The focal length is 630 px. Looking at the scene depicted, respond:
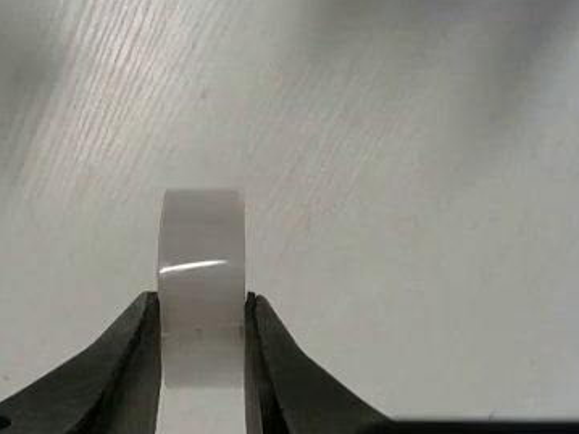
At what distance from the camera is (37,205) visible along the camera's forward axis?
0.27 meters

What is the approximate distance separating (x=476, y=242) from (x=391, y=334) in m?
0.08

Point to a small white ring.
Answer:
(200, 263)

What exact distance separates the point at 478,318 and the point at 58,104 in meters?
0.32

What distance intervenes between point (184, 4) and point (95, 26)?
0.129 ft

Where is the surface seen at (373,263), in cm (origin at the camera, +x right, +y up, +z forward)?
(5.0, -2.8, 38.5)

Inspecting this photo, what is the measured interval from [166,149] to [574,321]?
374mm

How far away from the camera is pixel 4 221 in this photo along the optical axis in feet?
0.88

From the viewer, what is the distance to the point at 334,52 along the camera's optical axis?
12.31 inches

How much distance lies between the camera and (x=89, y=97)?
0.27 metres

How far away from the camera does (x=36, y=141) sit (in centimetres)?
26.2

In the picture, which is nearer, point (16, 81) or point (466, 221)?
point (16, 81)

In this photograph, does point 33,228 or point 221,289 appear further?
point 33,228

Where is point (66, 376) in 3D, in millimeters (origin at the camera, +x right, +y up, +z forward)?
(-33, -24, 91)

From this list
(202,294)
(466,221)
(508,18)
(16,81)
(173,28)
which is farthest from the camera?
(466,221)

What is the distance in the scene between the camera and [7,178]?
0.26 metres

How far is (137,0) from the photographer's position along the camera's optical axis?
10.20 inches

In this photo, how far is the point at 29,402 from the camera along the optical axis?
80 mm
